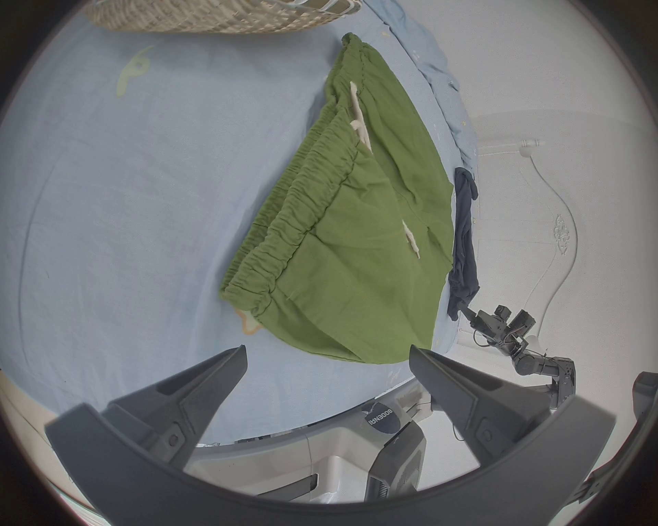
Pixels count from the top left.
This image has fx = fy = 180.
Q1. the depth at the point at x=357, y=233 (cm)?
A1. 13.2 cm.

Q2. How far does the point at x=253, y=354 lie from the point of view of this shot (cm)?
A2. 12.3 cm.

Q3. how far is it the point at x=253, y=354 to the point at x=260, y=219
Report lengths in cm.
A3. 10.2 cm.

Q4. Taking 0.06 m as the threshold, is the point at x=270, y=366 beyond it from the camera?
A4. Yes.

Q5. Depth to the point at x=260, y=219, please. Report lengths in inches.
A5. 4.3 in.

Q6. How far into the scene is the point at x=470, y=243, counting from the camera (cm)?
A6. 48.7 cm.

